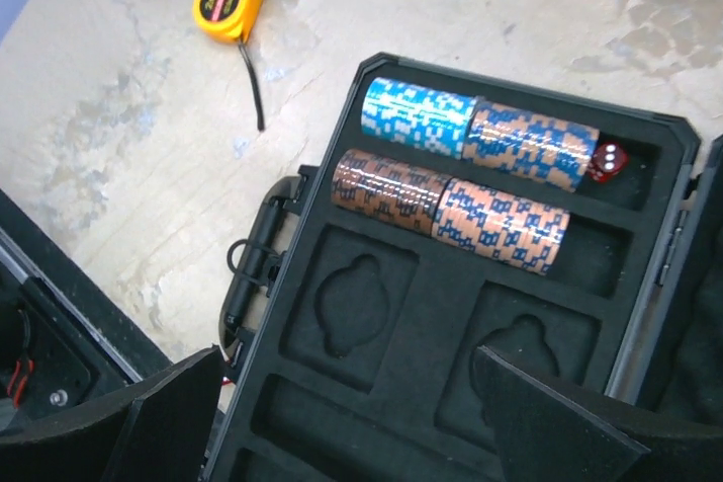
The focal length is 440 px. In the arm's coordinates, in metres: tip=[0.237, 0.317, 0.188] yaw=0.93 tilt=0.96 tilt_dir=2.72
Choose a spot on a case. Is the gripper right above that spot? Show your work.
Case: at (370, 413)
Going straight down, the gripper lands at: (408, 342)
Gap right in the picture ≈ -0.025 m
Gap up in the picture ≈ -0.042 m
Picture right, in the arm's axes = (cos(yaw), sin(yaw)) = (cos(0.93), sin(0.93)) = (0.598, 0.802)
Picture up, in the arm's axes = (-sin(yaw), cos(yaw)) = (-0.802, 0.598)
Move = gap right · picture right + gap up · picture up = -0.025 · (0.598, 0.802) + (-0.042) · (-0.802, 0.598) = (0.019, -0.045) m
New position = tip + move = (0.237, 0.317) + (0.019, -0.045) = (0.256, 0.272) m
Distance to move = √(0.019² + (-0.045)²) = 0.049 m
Lined up (within 0.02 m)? 0.049 ≥ 0.02, so no
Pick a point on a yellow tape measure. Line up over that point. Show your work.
Yellow tape measure: at (212, 15)
Going straight down, the gripper lands at: (408, 342)
Gap right in the picture ≈ -0.168 m
Gap up in the picture ≈ 0.276 m
Picture right, in the arm's axes = (cos(yaw), sin(yaw)) = (cos(0.93), sin(0.93)) = (0.598, 0.802)
Picture up, in the arm's axes = (-sin(yaw), cos(yaw)) = (-0.802, 0.598)
Move = gap right · picture right + gap up · picture up = -0.168 · (0.598, 0.802) + 0.276 · (-0.802, 0.598) = (-0.322, 0.030) m
New position = tip + move = (0.237, 0.317) + (-0.322, 0.030) = (-0.085, 0.347) m
Distance to move = √((-0.322)² + 0.030²) = 0.323 m
Lined up before the move (within 0.02 m)? 0.323 ≥ 0.02, so no
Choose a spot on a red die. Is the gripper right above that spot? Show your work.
Red die: at (608, 162)
Going straight down, the gripper lands at: (408, 342)
Gap right in the picture ≈ 0.118 m
Gap up in the picture ≈ 0.102 m
Picture right, in the arm's axes = (cos(yaw), sin(yaw)) = (cos(0.93), sin(0.93)) = (0.598, 0.802)
Picture up, in the arm's axes = (-sin(yaw), cos(yaw)) = (-0.802, 0.598)
Move = gap right · picture right + gap up · picture up = 0.118 · (0.598, 0.802) + 0.102 · (-0.802, 0.598) = (-0.011, 0.156) m
New position = tip + move = (0.237, 0.317) + (-0.011, 0.156) = (0.226, 0.473) m
Distance to move = √((-0.011)² + 0.156²) = 0.156 m
Lined up (within 0.02 m)? 0.156 ≥ 0.02, so no
